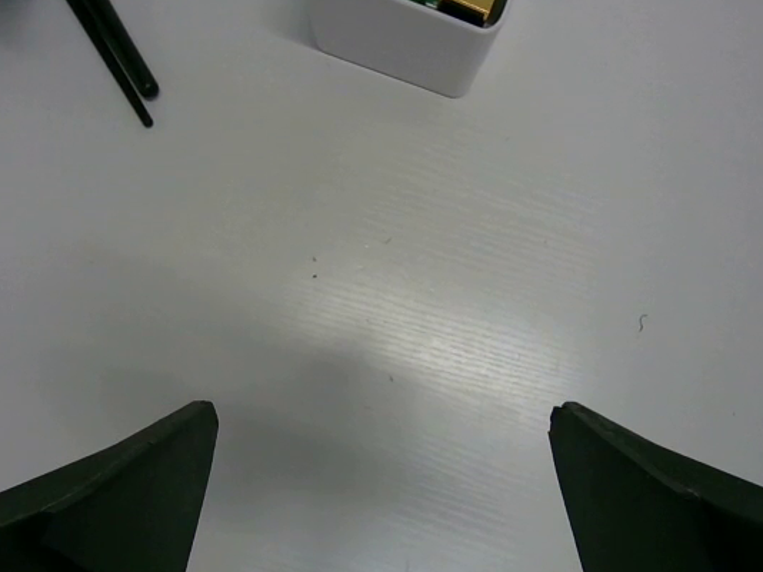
Compute the distance along the gripper's forward axis from the finger tips to the box at <396, 46>. Reply in plain English. Still 21.1 centimeters.
How far do the fingertips need to slide left or right to match up with the box at <396, 46>? Reply in plain English. Something like 0.7 centimeters to the right.
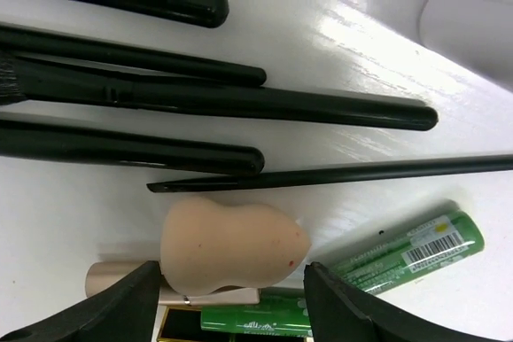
Compute the distance along the gripper's forward axis from the finger tips to the brushes at <214, 98>. Reply in plain English. Still 2.5 centimeters.
How far do the fingertips need to slide left or right to match up with the brushes at <214, 98>? Reply in plain English. Something like 0.5 centimeters to the left.
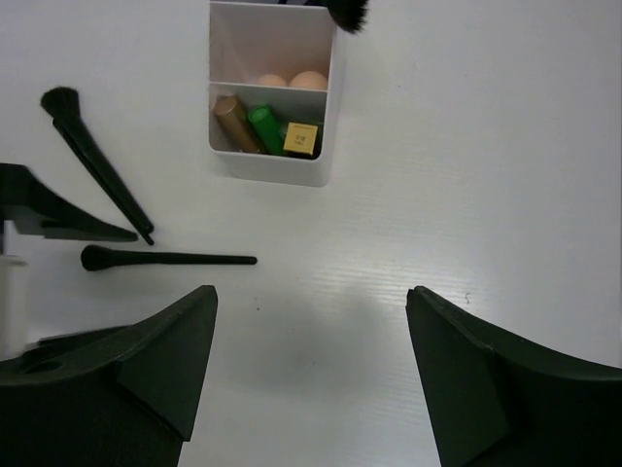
Compute the distance along the gripper's forward axis from the finger tips to the box at <277, 167>. Reply in plain English. Still 17.1 centimeters.
How far do the fingertips need to slide left or right to match up with the sponges at <313, 81>? Reply in plain English. Something like 0.1 centimeters to the right.
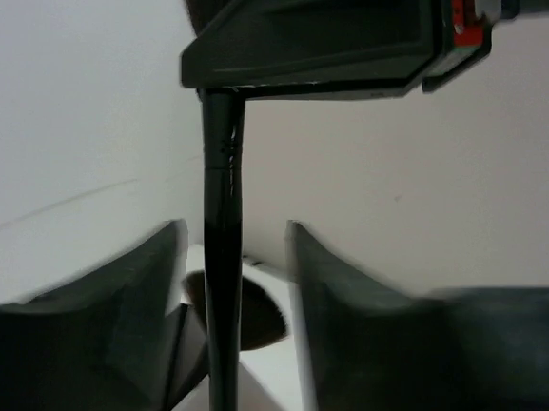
How far do the fingertips need to slide left or right to match up with the thin black makeup brush at <220, 202>? Reply in plain English. Something like 0.4 centimeters to the left.
